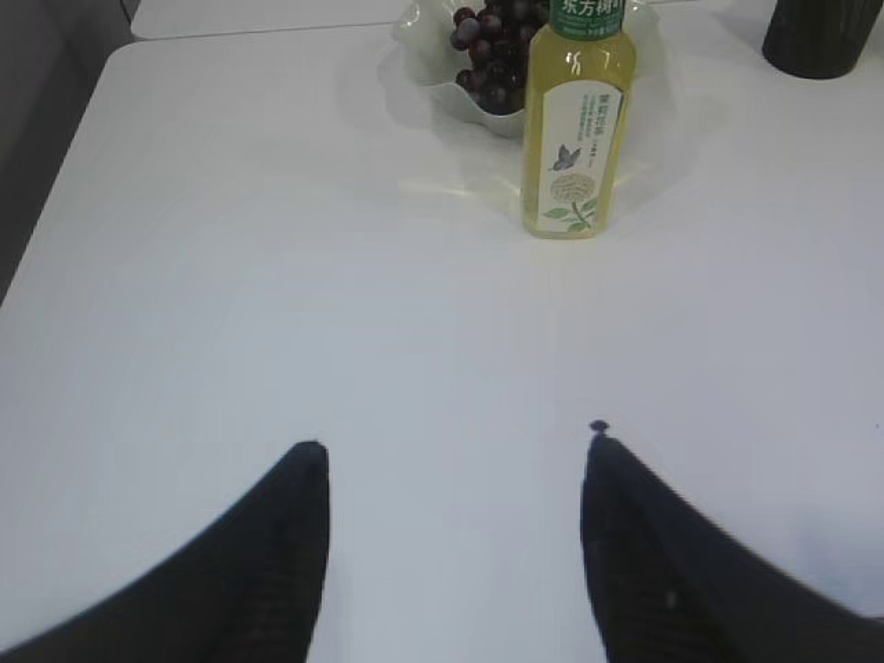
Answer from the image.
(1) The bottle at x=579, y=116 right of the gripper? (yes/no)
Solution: Yes.
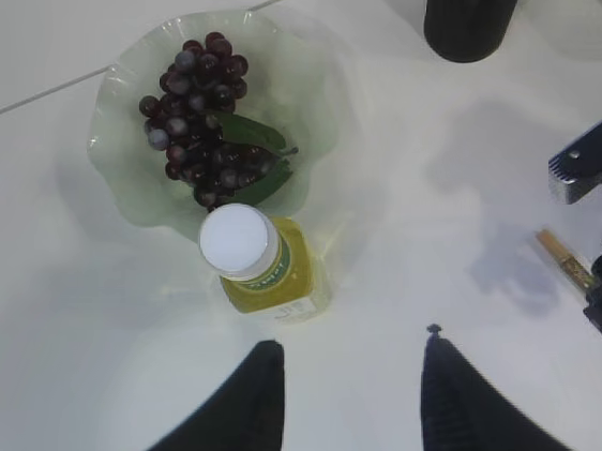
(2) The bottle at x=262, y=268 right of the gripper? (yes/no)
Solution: No.
